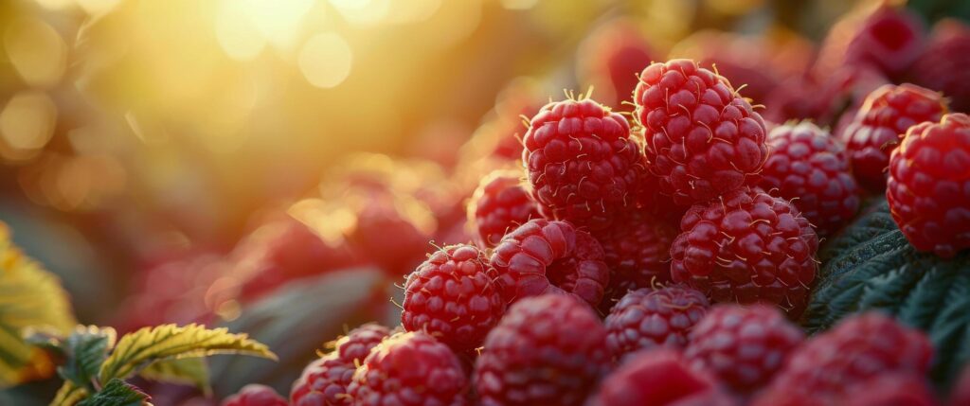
Need to know the nearer one: the green leaf at [303, 324] or the raspberry at [745, 250].
Answer: Closer: the raspberry
How far away from the viewer does pixel [1, 348] sit in centimeters? Round it.
Answer: Its depth is about 25 cm.
Quick one: depth of the yellow-green leaf at [174, 347] in centimeters? Round it.
Answer: That's 20 cm.
Check whether the distance from the camera to pixel [922, 216] is below 8 cm. (yes/no)
Answer: no
Depth to pixel [930, 238], please. Give it in centimeters. Round it.
Answer: It's roughly 17 cm from the lens.
How much distance separates the camera from pixel [797, 154] in centimeters? Round it.
Answer: Pixel [797, 154] sits about 19 cm away.
